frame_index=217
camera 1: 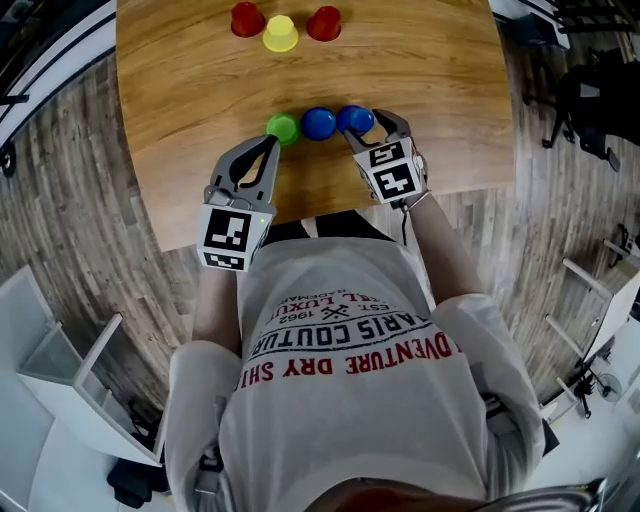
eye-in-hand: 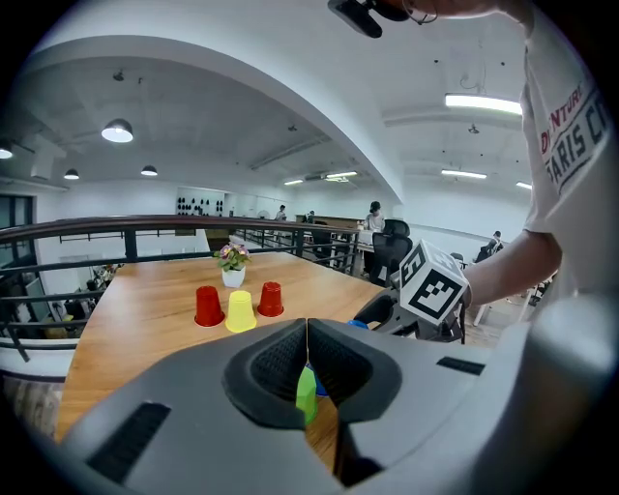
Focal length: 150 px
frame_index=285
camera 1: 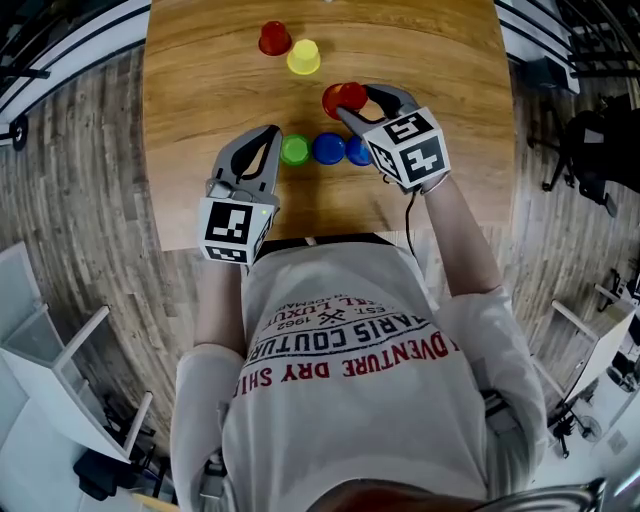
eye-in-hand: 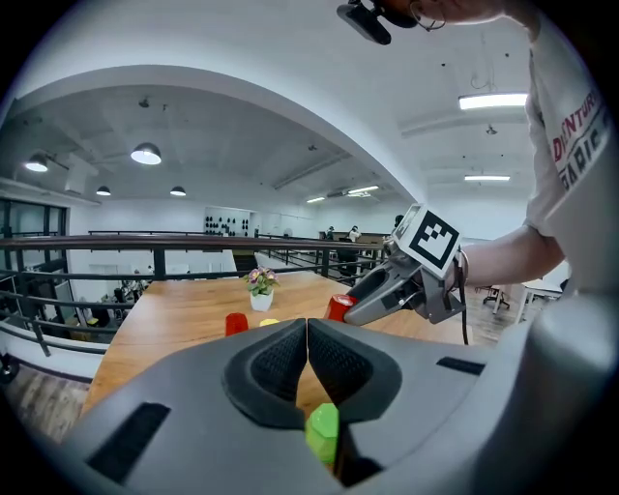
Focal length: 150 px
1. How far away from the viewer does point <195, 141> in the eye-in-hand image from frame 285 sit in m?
2.51 meters
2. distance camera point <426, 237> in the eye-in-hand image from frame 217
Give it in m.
4.04 meters
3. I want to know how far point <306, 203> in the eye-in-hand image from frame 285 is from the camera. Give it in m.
5.37 meters
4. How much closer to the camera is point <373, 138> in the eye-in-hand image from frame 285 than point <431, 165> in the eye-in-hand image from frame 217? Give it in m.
1.58 meters
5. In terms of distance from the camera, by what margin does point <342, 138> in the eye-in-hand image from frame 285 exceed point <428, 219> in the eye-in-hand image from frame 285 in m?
1.19 meters
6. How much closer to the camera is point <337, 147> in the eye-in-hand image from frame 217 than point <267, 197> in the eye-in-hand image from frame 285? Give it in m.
1.80 meters
